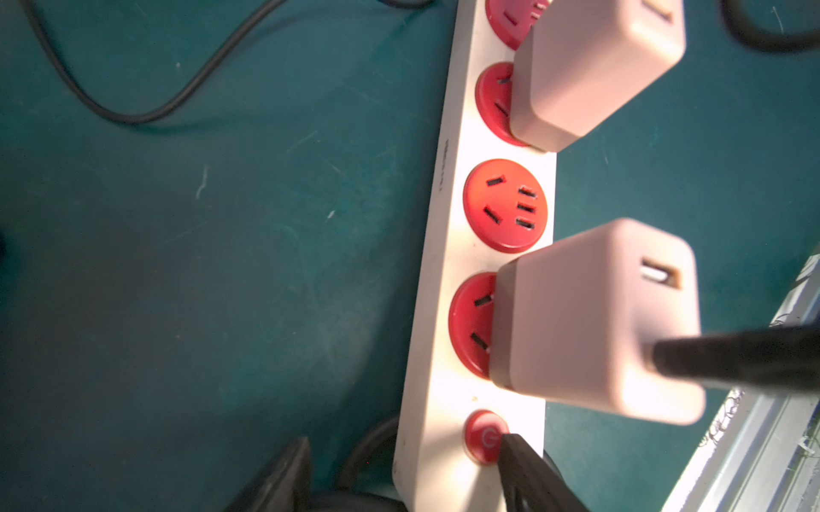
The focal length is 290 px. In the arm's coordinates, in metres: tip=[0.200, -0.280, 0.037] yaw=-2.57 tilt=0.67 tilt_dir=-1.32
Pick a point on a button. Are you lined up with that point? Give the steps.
Button: at (483, 436)
Going straight down, the gripper lands at: (405, 435)
Error right in the image ≈ 0.022 m
Error up in the image ≈ 0.001 m
Image right, in the arm's axes = (cos(yaw), sin(yaw)) = (cos(-2.57), sin(-2.57)) = (-0.841, -0.541)
Image up, in the arm's axes = (-sin(yaw), cos(yaw)) = (0.541, -0.841)
Move = error right · image right + error up · image up = 0.022 · (-0.841, -0.541) + 0.001 · (0.541, -0.841) = (-0.018, -0.013) m
Goal = tip + move = (0.200, -0.280) + (-0.018, -0.013) = (0.182, -0.293) m
Distance to move = √((-0.018)² + (-0.013)²) = 0.022 m
Lined up (within 0.02 m)? 0.022 ≥ 0.02, so no
